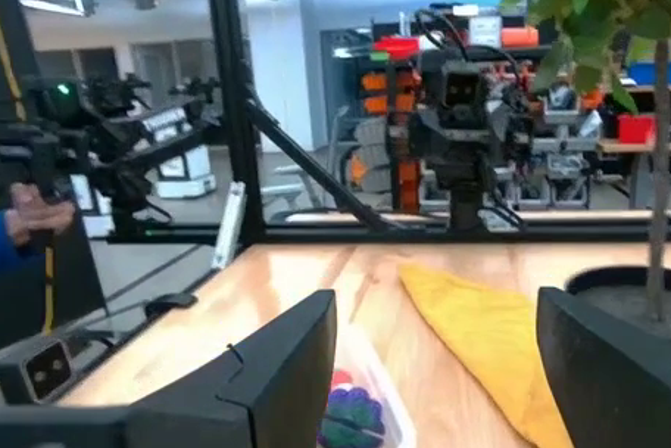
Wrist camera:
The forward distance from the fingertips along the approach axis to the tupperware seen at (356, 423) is 13 centimetres.
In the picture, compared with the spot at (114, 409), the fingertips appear higher.
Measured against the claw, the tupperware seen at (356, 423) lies left.
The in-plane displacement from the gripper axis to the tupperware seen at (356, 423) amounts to 3 centimetres to the left and 16 centimetres down.
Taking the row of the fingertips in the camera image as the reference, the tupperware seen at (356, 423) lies below it.
